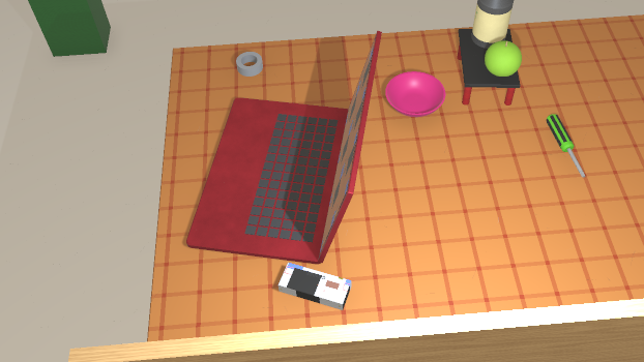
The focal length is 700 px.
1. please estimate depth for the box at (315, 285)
3.5 feet
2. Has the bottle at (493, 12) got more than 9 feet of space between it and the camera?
no
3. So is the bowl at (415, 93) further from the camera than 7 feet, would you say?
no
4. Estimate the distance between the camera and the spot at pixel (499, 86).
4.1 feet
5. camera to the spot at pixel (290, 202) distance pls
3.9 feet
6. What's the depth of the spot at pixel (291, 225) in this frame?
3.8 feet
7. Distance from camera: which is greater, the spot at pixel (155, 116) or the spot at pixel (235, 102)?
the spot at pixel (155, 116)
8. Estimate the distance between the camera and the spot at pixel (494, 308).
3.5 feet
